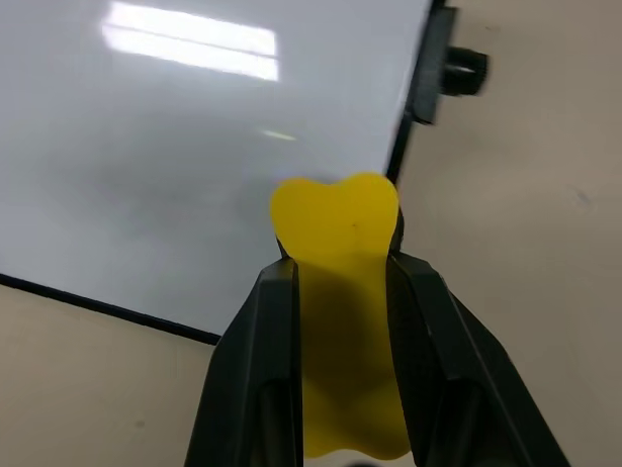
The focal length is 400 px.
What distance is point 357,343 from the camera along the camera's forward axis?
9.4 cm

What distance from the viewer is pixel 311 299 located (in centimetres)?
9.4

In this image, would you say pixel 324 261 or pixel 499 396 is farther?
pixel 324 261

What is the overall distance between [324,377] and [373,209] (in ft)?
0.136

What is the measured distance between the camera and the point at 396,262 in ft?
0.295

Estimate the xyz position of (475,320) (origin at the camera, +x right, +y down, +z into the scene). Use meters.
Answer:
(0.029, 0.015, 0.070)

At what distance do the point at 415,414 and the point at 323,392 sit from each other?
2.5 centimetres

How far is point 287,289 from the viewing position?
7.7 centimetres

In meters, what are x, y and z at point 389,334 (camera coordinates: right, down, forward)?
(0.018, 0.024, 0.094)

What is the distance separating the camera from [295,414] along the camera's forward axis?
0.066 m

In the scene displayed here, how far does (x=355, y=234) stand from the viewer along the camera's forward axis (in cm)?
9.2

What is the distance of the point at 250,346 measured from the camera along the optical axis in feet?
0.215

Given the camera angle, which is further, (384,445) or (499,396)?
(384,445)

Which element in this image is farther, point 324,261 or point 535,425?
point 324,261

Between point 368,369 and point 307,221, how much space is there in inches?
1.47

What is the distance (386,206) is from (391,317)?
0.089 ft

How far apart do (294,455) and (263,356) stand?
1.9cm

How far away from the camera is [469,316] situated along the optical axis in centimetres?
7.1

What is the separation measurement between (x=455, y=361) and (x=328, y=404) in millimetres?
38

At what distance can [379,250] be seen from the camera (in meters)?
0.096

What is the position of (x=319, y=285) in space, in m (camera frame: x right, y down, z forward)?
(0.002, 0.012, 0.094)
